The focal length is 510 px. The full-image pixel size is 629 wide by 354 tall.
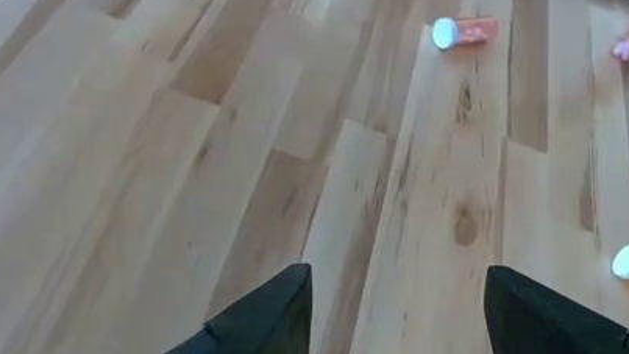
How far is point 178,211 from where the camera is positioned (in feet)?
1.071

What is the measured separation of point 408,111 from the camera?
0.413 metres

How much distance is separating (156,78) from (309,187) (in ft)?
0.445

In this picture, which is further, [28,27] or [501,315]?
[28,27]

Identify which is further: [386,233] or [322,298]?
[386,233]

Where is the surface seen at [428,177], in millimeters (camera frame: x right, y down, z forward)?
(88, 0, 383)

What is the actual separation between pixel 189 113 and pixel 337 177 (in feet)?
0.372

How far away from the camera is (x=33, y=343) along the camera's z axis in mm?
272

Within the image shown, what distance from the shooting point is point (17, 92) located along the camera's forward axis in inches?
13.64

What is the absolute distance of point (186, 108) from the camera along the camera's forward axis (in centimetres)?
36.8

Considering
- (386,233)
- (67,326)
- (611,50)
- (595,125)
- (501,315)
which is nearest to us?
(501,315)

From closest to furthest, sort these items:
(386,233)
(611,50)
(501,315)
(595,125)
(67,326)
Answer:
(501,315), (67,326), (386,233), (595,125), (611,50)

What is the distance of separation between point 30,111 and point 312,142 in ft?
0.604

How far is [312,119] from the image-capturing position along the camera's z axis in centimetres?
38.7

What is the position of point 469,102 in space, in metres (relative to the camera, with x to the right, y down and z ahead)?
(0.136, -0.066, 0.436)

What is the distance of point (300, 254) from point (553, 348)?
10.21 inches

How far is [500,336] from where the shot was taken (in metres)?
0.093

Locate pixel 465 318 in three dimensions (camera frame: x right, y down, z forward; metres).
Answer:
(0.102, 0.096, 0.329)

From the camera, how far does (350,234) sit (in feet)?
1.128

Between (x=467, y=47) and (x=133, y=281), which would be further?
(x=467, y=47)

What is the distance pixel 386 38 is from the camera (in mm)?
454

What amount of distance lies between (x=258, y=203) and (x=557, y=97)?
312mm

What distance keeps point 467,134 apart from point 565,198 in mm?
98
